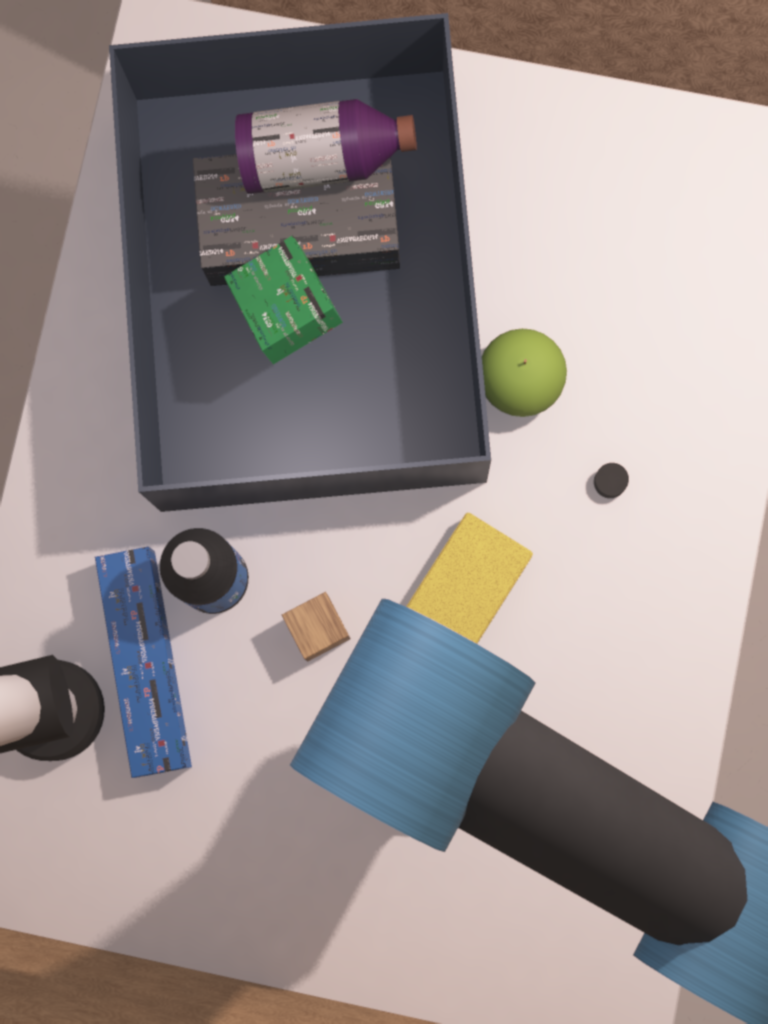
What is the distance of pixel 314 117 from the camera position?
1.44 meters

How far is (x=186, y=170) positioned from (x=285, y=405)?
0.806 feet

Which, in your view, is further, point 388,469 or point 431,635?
point 388,469

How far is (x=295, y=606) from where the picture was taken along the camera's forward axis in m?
1.52

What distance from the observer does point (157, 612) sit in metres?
1.49

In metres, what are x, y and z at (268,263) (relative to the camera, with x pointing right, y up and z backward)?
(-0.101, 0.218, -1.469)

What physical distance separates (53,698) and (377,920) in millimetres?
362

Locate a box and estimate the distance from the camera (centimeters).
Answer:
(143, 662), 148.3 centimeters

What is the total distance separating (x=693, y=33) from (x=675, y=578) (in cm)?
69.3

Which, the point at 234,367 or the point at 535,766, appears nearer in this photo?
the point at 535,766

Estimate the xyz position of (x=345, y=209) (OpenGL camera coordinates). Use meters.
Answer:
(-0.034, 0.271, -1.502)

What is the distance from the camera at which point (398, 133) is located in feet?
4.74

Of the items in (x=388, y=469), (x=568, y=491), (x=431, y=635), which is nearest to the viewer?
(x=431, y=635)

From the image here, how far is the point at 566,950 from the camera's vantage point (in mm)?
1473

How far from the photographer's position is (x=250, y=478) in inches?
55.87

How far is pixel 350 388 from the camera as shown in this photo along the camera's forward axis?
1547 mm

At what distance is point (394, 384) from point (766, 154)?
1.350 feet

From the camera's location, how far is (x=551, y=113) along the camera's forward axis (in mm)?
1583
